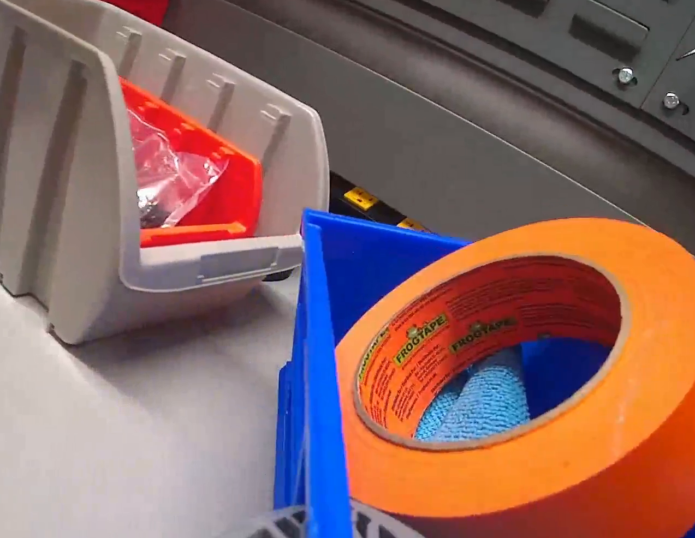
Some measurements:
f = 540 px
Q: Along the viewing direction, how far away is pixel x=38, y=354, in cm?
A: 21.5 centimetres.
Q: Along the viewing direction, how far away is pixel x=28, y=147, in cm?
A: 21.5 centimetres.
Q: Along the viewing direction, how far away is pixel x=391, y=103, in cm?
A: 41.7 centimetres.
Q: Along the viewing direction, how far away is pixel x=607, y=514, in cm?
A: 9.9 centimetres.
